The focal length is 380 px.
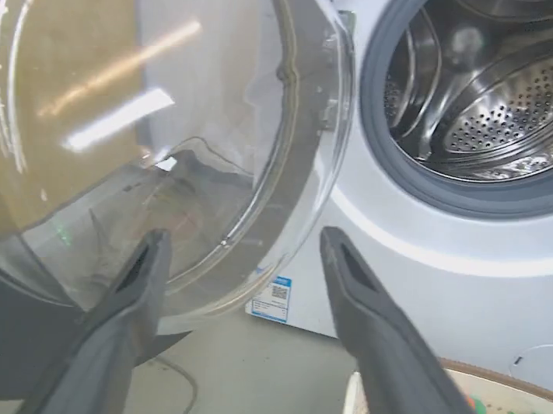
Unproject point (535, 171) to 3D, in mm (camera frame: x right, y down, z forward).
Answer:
(333, -46, 505)

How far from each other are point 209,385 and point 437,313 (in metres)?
0.38

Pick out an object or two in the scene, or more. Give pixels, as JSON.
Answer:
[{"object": "glass bowl", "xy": [110, 101]}]

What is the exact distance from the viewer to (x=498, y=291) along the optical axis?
539 millimetres

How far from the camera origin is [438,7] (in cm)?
71.6

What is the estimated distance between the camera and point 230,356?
26.23 inches

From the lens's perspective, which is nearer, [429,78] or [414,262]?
[414,262]

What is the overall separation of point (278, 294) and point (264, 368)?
129mm

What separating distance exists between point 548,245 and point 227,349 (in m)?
0.52

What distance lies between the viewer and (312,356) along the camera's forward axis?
0.67 meters

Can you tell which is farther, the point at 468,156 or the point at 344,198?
the point at 468,156

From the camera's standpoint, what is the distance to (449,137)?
825 mm

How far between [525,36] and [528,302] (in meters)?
0.49

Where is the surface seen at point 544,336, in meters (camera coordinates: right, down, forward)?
(0.385, 0.187, 0.555)

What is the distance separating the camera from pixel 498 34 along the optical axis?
2.352ft

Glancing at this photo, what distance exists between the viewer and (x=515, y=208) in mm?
494

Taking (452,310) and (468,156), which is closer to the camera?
(452,310)

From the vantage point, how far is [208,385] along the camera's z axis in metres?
0.62
